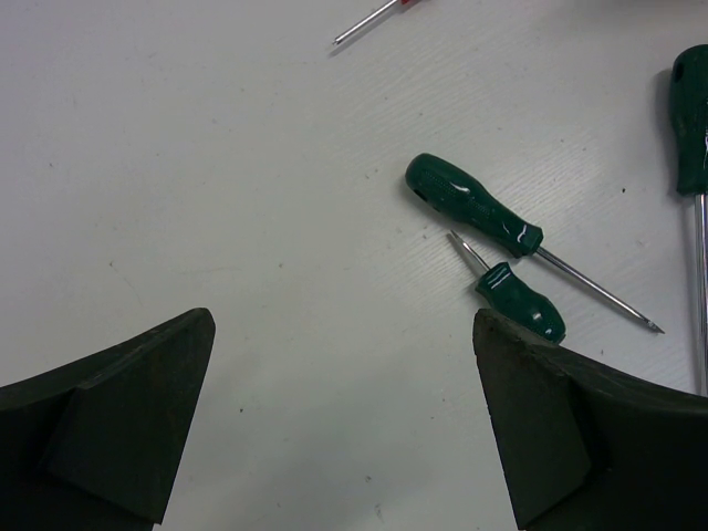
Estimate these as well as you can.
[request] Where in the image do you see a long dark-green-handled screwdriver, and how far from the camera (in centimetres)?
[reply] (474, 206), 26.9 cm
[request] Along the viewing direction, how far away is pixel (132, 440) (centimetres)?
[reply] approx. 9.8 cm
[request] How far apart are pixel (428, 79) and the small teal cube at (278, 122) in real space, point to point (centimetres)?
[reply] I don't see any small teal cube in this image.
